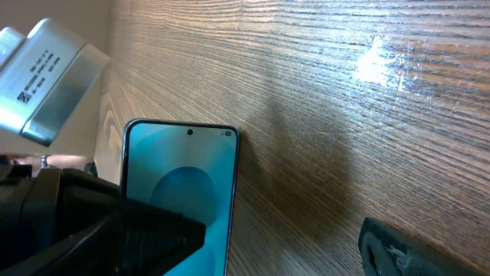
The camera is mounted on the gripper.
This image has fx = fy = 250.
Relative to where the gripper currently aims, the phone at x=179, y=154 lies 3.6 cm to the left and 0.4 cm up.
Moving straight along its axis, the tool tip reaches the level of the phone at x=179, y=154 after 5.2 cm.
